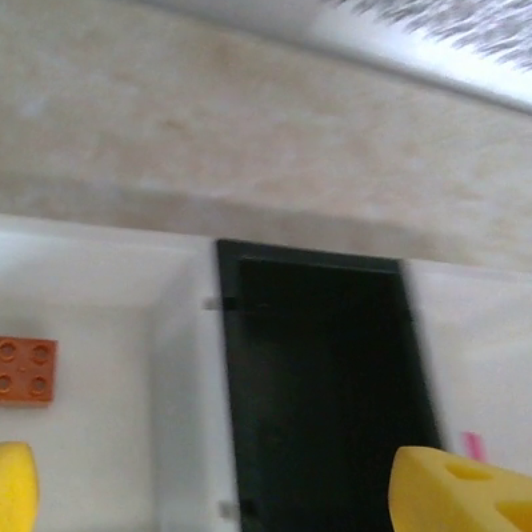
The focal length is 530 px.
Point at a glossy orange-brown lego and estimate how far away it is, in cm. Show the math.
Pixel: (22, 363)
Opposite edges: (18, 404), (23, 337)
Span in pixels = sqrt((23 - 18)^2 + (404 - 337)^2) = 67 px
Real span: about 3.2 cm
Depth = focal length * real span / span in pixels = 530 * 3.2 / 67 = 25.3 cm
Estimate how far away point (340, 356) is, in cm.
33.6
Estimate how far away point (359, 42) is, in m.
0.493
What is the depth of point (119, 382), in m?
0.291
